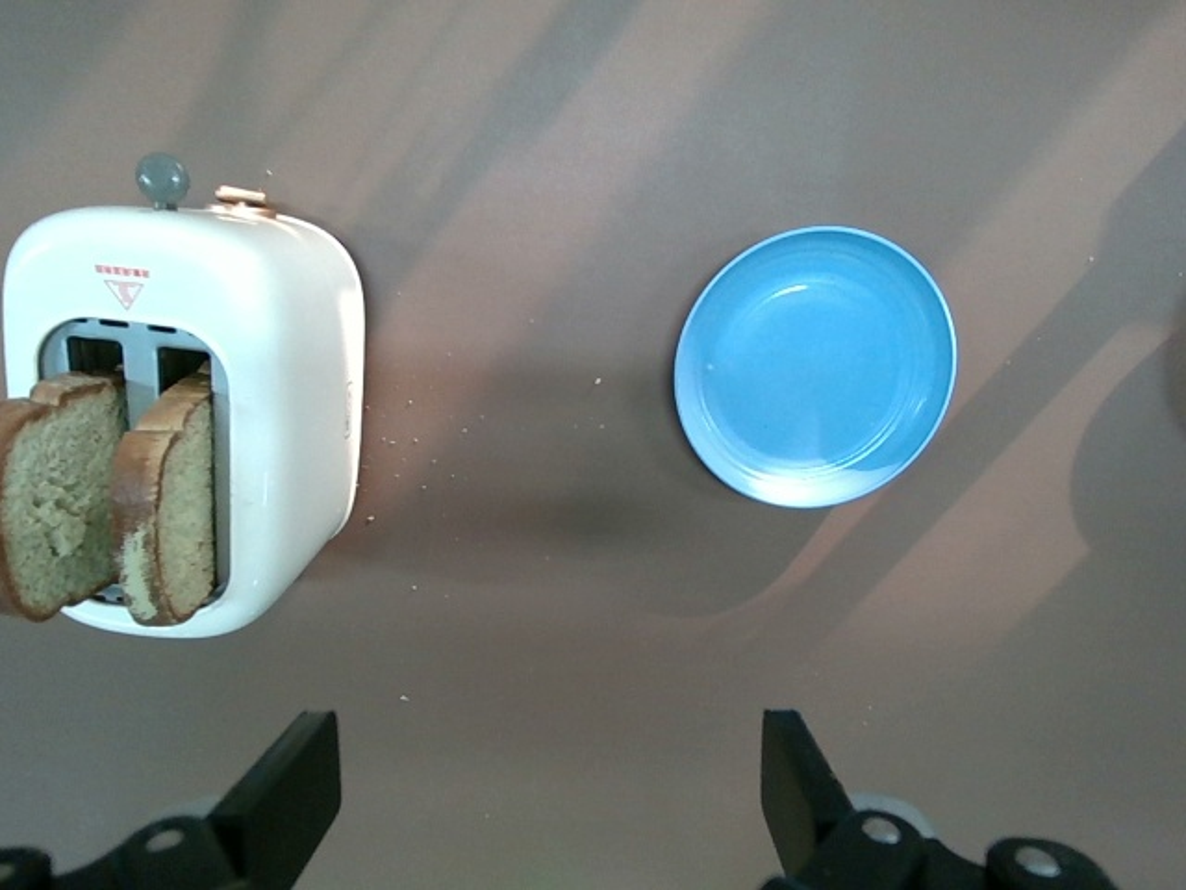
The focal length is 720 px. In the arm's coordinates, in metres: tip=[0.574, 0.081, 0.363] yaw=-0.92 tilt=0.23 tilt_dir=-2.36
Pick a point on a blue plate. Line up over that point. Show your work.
Blue plate: pixel (818, 343)
Spot straight below the gripper: (568, 381)
Gap right in the picture ≈ 0.180 m
Gap up in the picture ≈ 0.023 m
Picture right, in the arm's axes = (cos(yaw), sin(yaw)) = (cos(-0.92), sin(-0.92)) = (0.606, -0.796)
Picture up, in the arm's axes = (-sin(yaw), cos(yaw)) = (0.796, 0.606)
Move = gap right · picture right + gap up · picture up = 0.180 · (0.606, -0.796) + 0.023 · (0.796, 0.606) = (0.127, -0.129) m
Goal = tip + move = (0.574, 0.081) + (0.127, -0.129) = (0.701, -0.048) m
Distance to move = √(0.127² + (-0.129)²) = 0.181 m
Lined up already (within 0.02 m)? 0.181 ≥ 0.02, so no
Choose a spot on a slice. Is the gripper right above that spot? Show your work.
Slice: pixel (60, 434)
Spot straight below the gripper: (568, 381)
Gap right in the picture ≈ -0.226 m
Gap up in the picture ≈ 0.024 m, after correcting for the viewing angle (in raw pixels, the point is below the landing spot)
Picture right, in the arm's axes = (cos(yaw), sin(yaw)) = (cos(-0.92), sin(-0.92)) = (0.606, -0.796)
Picture up, in the arm's axes = (-sin(yaw), cos(yaw)) = (0.796, 0.606)
Move = gap right · picture right + gap up · picture up = -0.226 · (0.606, -0.796) + 0.024 · (0.796, 0.606) = (-0.118, 0.194) m
Goal = tip + move = (0.574, 0.081) + (-0.118, 0.194) = (0.456, 0.275) m
Distance to move = √((-0.118)² + 0.194²) = 0.227 m
Lined up (within 0.02 m)? 0.227 ≥ 0.02, so no
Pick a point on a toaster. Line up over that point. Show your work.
Toaster: pixel (158, 292)
Spot straight below the gripper: (568, 381)
Gap right in the picture ≈ -0.187 m
Gap up in the picture ≈ 0.082 m
Picture right, in the arm's axes = (cos(yaw), sin(yaw)) = (cos(-0.92), sin(-0.92)) = (0.606, -0.796)
Picture up, in the arm's axes = (-sin(yaw), cos(yaw)) = (0.796, 0.606)
Move = gap right · picture right + gap up · picture up = -0.187 · (0.606, -0.796) + 0.082 · (0.796, 0.606) = (-0.048, 0.199) m
Goal = tip + move = (0.574, 0.081) + (-0.048, 0.199) = (0.526, 0.280) m
Distance to move = √((-0.048)² + 0.199²) = 0.205 m
Lined up already (within 0.02 m)? 0.205 ≥ 0.02, so no
